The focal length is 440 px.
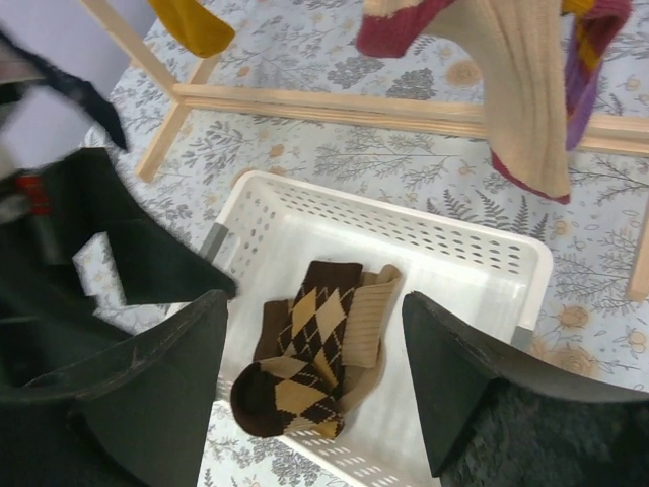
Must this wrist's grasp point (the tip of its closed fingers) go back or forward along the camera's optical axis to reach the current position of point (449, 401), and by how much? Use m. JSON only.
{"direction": "back", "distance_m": 0.052}

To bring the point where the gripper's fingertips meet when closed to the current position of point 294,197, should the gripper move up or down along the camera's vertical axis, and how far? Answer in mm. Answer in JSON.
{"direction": "up", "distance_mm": 67}

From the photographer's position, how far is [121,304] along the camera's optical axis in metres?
0.555

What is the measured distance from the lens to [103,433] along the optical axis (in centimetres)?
6.3

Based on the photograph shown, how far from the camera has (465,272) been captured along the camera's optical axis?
15.93 inches

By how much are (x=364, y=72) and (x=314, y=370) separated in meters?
0.372

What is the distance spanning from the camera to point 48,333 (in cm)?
17.1

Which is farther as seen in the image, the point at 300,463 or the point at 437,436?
the point at 300,463

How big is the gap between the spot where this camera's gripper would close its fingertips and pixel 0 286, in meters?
0.115

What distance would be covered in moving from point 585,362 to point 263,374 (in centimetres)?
25.8

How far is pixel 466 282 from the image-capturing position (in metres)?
0.401

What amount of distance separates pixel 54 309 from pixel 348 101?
387 mm

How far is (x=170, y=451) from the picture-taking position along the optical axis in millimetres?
93

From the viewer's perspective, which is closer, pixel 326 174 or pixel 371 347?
pixel 371 347

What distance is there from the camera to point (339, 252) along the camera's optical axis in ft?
1.516

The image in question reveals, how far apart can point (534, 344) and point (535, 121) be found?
22.6 centimetres

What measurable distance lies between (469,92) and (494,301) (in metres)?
0.239

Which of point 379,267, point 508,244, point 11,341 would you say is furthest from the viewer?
point 379,267

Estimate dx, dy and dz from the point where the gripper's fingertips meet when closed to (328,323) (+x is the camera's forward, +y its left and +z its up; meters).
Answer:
(0.255, -0.007, -0.053)

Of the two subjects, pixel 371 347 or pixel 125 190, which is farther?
pixel 371 347

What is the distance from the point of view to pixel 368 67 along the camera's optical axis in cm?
55.6

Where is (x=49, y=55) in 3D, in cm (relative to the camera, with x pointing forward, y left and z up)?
(71.1, 45.4, 31.0)

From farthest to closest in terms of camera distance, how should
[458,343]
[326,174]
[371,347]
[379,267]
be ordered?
1. [326,174]
2. [379,267]
3. [371,347]
4. [458,343]

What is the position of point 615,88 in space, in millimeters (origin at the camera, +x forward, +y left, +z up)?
(424, -280, 149)

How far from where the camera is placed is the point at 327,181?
0.511 meters

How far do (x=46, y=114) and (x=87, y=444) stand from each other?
83.6cm

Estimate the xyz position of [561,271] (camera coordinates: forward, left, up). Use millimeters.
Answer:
(378, -204, -24)
